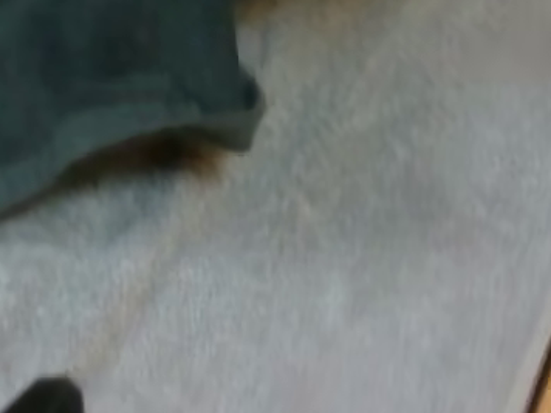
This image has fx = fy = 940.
- distance camera to the spot at pixel <471, 149> (cm): 39.6
- distance camera to the spot at pixel <50, 257> (cm): 32.3
- distance camera to the spot at pixel <466, 160> (cm): 39.3
- distance camera to the spot at pixel <316, 410> (cm): 32.9
- distance camera to the spot at pixel <491, 136> (cm): 40.2
- distance camera to the spot at pixel <2, 322> (cm): 31.0
- the spot at pixel <417, 378> depth estimate (cm): 34.6
